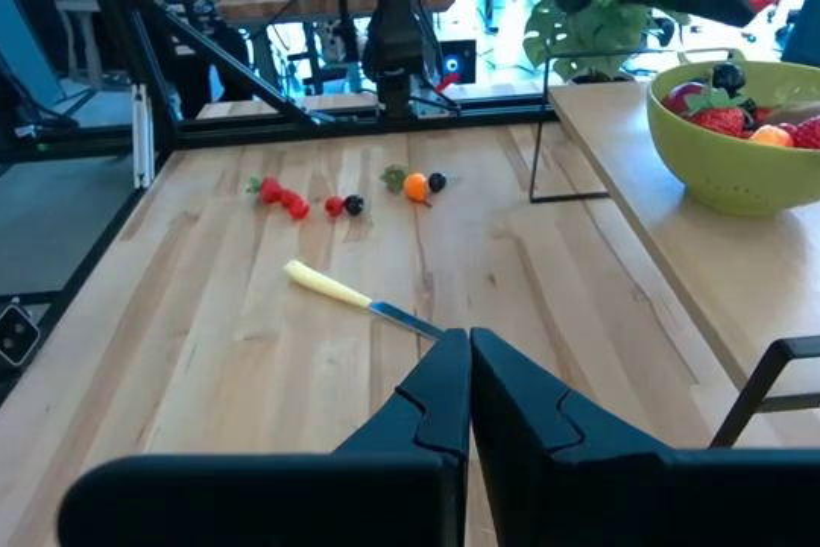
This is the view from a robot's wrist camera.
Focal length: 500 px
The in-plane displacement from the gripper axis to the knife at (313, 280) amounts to 13.2cm to the left and 13.2cm down.
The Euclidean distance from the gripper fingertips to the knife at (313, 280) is 42.3cm.
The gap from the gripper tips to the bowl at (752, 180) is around 26.4cm.
